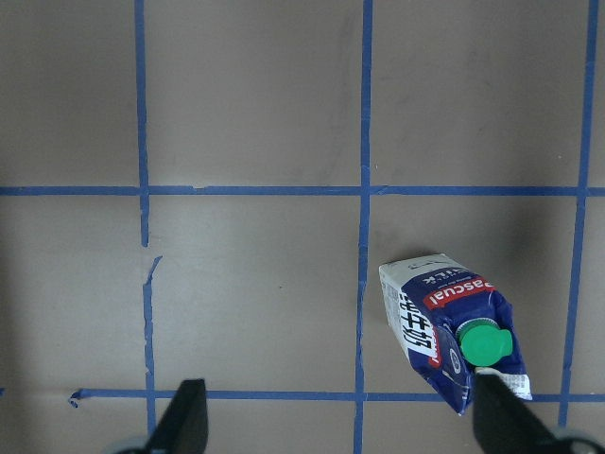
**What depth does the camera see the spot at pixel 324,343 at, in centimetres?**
Somewhere near 50.0 centimetres.

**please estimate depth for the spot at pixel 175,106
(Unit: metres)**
That's 0.469 metres.

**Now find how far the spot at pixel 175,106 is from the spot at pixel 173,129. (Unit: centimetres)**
That's roughly 2.4 centimetres.

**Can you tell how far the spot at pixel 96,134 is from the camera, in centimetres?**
It's 47.4 centimetres away.

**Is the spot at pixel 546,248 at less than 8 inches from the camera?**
no

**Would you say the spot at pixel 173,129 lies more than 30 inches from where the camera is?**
no

